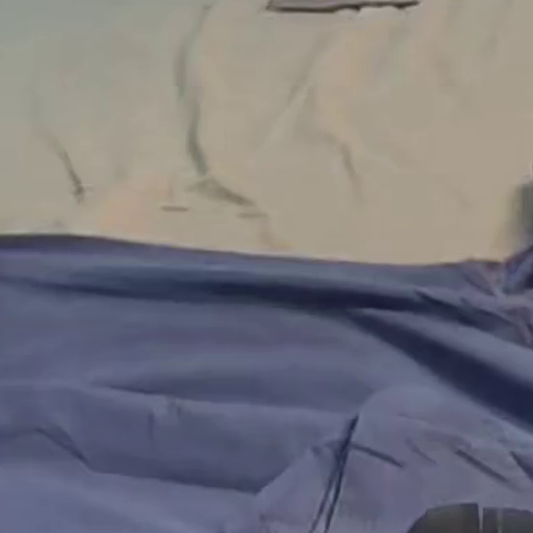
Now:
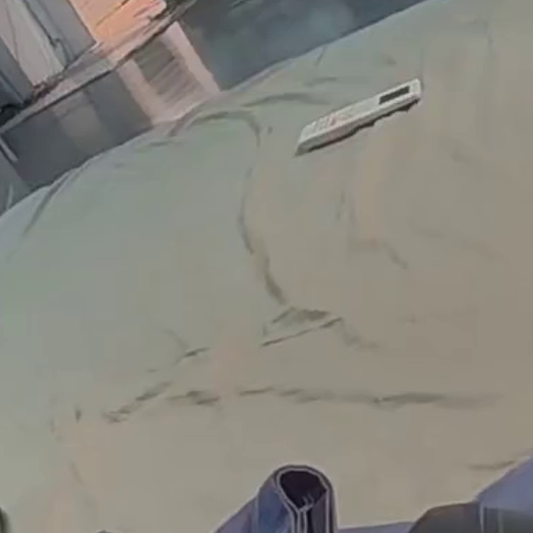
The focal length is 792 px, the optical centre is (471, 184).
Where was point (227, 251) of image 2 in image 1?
[154, 84]
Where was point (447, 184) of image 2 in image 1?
[429, 105]
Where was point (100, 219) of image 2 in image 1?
out of view
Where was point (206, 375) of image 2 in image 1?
[87, 218]
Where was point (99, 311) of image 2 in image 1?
out of view
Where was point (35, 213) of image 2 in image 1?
out of view
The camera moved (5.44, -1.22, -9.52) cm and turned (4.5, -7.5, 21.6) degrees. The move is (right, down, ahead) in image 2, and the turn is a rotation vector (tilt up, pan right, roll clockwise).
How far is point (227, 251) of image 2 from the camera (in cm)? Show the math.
In image 1: (154, 84)
Lens distortion: too large to triangulate
Depth ≈ 78.2 cm
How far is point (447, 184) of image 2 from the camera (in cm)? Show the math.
In image 1: (429, 105)
Lens distortion: small
With the camera's turn undone = (429, 105) rotated by (-4.5, 7.5, -21.6) degrees = (516, 168)
Shift in x = 516 - 447 = 69 px
Pixels from centre = 516 - 471 = 45 px
Depth = (focal length * move right - pixels from centre * move ahead) / shift = (792 * 5.44 - 45 * (-9.52)) / 69 = (4308.48 - (-428.4)) / 69 = 4736.88 / 69 = 68.7 cm
